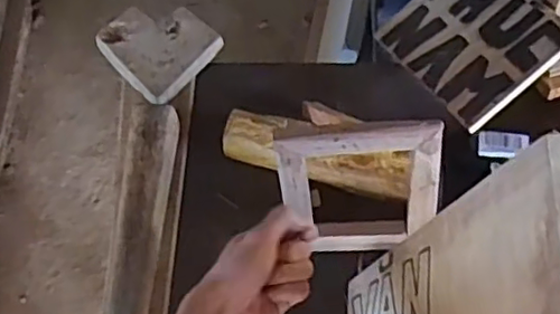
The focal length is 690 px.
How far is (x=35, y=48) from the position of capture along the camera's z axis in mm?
1709

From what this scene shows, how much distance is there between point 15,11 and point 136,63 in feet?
3.085

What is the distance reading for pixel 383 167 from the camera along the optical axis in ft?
2.306

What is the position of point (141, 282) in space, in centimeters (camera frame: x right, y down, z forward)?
(-13.2, 11.9, 65.1)

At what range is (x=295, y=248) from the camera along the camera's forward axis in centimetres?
59.8

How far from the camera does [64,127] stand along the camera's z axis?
158.5 centimetres

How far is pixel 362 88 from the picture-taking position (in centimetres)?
79.0

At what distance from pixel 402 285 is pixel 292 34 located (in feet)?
3.704

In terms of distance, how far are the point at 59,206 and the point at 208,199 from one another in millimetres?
876

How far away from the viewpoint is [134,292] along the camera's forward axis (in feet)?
2.113

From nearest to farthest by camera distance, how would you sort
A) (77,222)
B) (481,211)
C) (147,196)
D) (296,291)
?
1. (481,211)
2. (296,291)
3. (147,196)
4. (77,222)

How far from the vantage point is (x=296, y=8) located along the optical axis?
5.411 feet

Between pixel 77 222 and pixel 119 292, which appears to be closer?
pixel 119 292

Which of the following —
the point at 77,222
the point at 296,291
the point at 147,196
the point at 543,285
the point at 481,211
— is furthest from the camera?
the point at 77,222

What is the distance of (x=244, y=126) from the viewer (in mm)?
734

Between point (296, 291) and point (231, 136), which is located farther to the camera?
point (231, 136)

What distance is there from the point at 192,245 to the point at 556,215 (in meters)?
0.427

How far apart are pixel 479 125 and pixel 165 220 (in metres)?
0.341

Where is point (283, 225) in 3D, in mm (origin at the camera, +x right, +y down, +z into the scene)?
(3, 58, 589)

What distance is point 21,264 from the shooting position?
145.1 cm

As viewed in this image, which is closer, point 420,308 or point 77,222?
point 420,308

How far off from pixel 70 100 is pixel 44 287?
0.449 meters

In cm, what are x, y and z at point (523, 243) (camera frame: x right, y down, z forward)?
(13.7, 4.8, 39.3)
